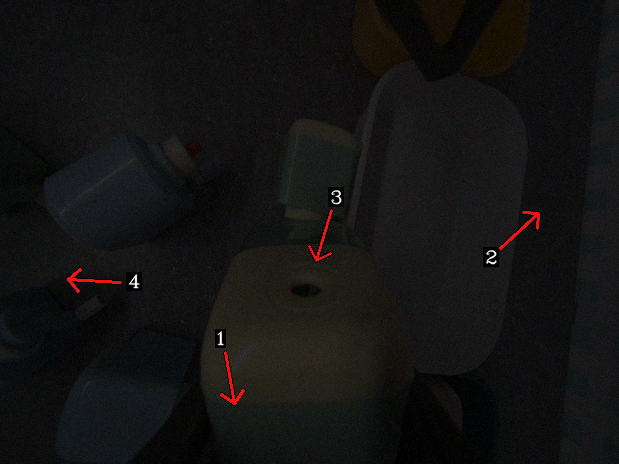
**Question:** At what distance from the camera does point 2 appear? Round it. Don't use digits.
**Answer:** thirty-four centimetres

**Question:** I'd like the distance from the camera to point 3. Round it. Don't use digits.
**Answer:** seven centimetres

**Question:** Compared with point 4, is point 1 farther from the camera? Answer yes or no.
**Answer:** no

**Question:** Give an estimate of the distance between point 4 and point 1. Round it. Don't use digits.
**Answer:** twenty-six centimetres

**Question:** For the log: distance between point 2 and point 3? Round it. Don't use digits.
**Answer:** forty centimetres

